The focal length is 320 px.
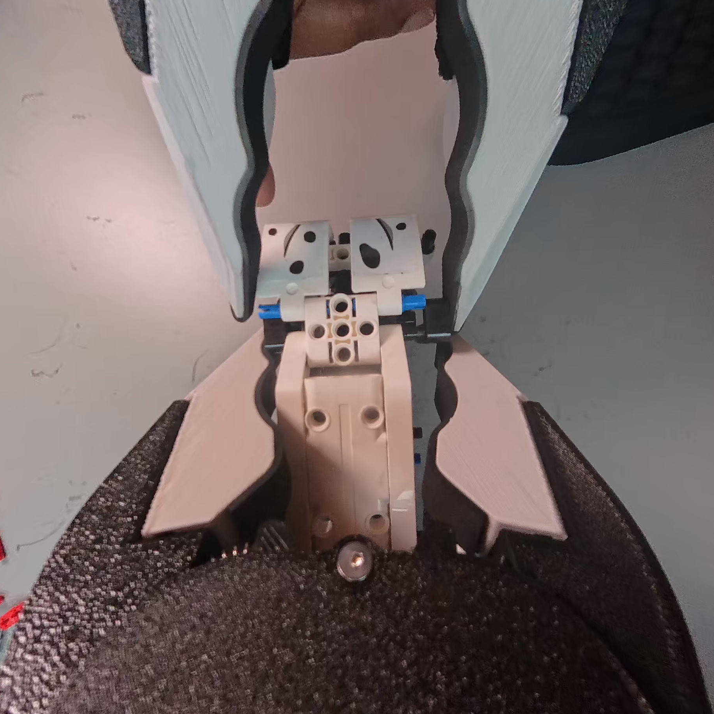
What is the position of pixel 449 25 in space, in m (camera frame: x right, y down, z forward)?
(0.021, -0.075, 0.071)

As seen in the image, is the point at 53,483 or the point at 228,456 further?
the point at 53,483

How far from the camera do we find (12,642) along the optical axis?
0.587ft

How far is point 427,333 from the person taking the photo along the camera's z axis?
10.8 centimetres

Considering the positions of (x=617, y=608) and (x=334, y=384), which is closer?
(x=617, y=608)

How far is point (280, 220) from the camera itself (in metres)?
0.20

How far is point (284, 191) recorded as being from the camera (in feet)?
0.64

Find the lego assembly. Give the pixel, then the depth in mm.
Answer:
(344, 450), 93 mm

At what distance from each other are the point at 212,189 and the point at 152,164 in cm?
17.5

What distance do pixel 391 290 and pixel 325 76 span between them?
0.619ft

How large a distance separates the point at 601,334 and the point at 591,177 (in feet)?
0.30

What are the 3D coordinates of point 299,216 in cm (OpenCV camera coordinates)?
(-3.5, -8.6, 19.4)

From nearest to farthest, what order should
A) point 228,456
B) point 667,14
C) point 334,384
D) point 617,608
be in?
1. point 617,608
2. point 228,456
3. point 334,384
4. point 667,14

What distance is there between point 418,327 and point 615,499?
0.225 feet

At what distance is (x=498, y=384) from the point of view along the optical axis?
98 millimetres

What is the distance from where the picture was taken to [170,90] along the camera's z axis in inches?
2.82

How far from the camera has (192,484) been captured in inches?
2.68

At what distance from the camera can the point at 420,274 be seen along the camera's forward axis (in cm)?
10.4
